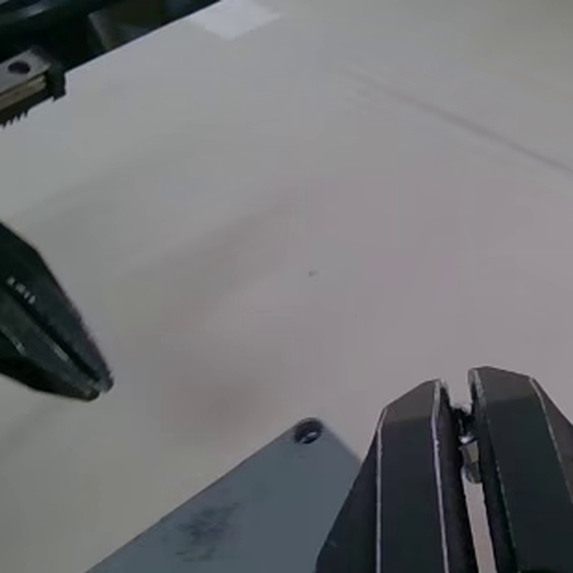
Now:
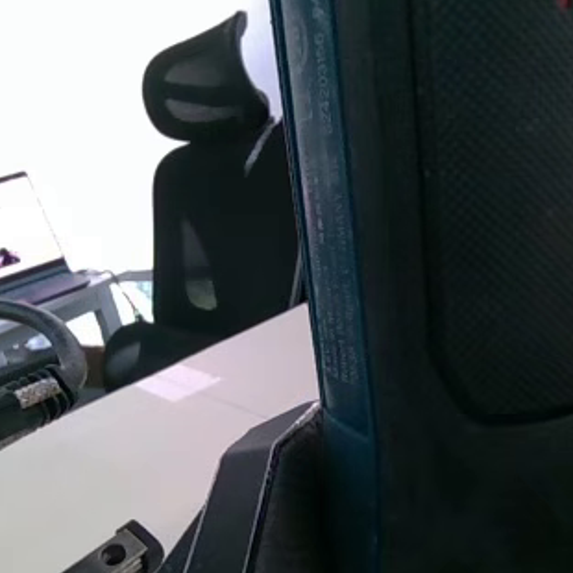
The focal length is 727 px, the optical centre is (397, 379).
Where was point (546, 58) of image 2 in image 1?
moved
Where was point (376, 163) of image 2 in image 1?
moved
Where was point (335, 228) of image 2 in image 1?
moved
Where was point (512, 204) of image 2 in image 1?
out of view
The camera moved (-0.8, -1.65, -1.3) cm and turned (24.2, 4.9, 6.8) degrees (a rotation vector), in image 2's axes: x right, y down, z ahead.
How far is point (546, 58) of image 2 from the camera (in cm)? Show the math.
In image 1: it moved, so can't triangulate
Estimated depth: about 6.2 cm
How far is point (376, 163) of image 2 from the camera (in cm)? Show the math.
In image 1: it moved, so can't triangulate
Estimated depth: about 6.5 cm
